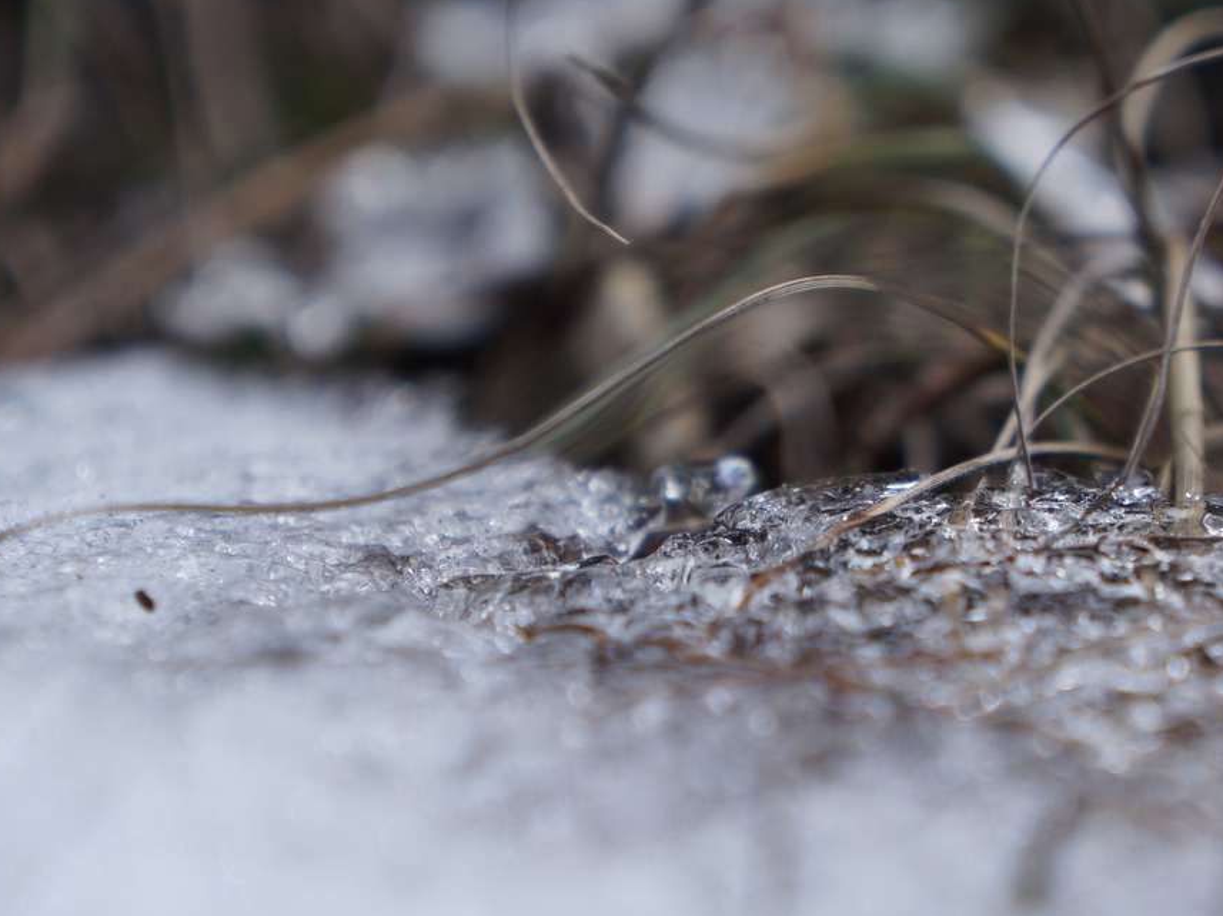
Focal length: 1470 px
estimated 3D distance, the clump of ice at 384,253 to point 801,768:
16.0 centimeters.
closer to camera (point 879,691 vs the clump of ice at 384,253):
Point 879,691.
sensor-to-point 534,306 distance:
22.1 centimeters.
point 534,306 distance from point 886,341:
6.6 centimeters.
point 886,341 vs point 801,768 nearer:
Point 801,768.
